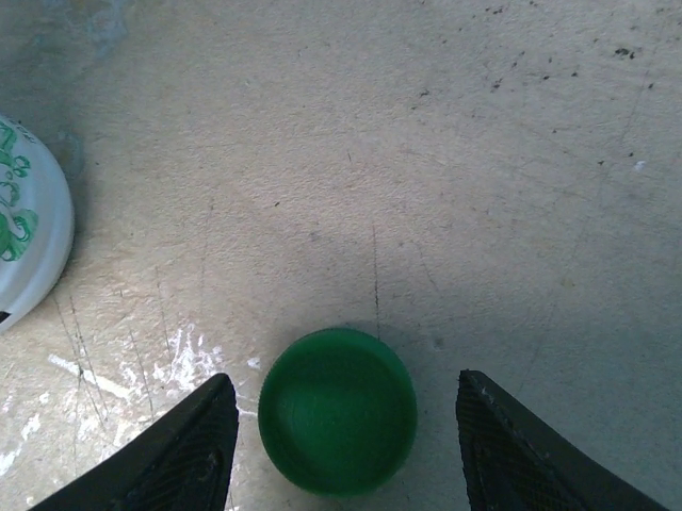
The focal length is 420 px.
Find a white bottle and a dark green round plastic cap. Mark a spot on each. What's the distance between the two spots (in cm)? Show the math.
White bottle: at (36, 207), depth ≈ 10.3 cm
Dark green round plastic cap: at (337, 405), depth ≈ 10.1 cm
Difference in the image plane ≈ 8.9 cm
Depth difference = 10.3 - 10.1 = 0.2 cm
Total distance = √(difference in the image plane² + depth difference²) = √(8.9² + 0.2²) = 8.9 cm
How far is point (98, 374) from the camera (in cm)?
11.6
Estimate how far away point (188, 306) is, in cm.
11.7
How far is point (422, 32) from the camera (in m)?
0.124
